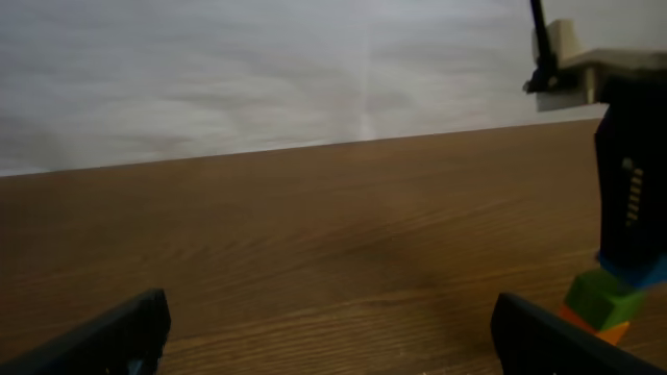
find the forward offset of the green cube located at (608, 298) from the fingertips along the gripper's axis
No need to be exact. Use a full sentence. Answer: The along-axis distance from the fingertips to the green cube located at (608, 298) works out to 96 mm.
my fingertips and the blue cube located at (638, 274): how far apart? No need to be exact. Use a full sentence. Answer: The blue cube located at (638, 274) lies roughly 199 mm from the fingertips.
Left/right offset of the green cube located at (608, 298) with respect to the end effector? No need to be exact. Use a full sentence. Answer: The sideways correction needed to align the end effector with the green cube located at (608, 298) is 179 mm right.
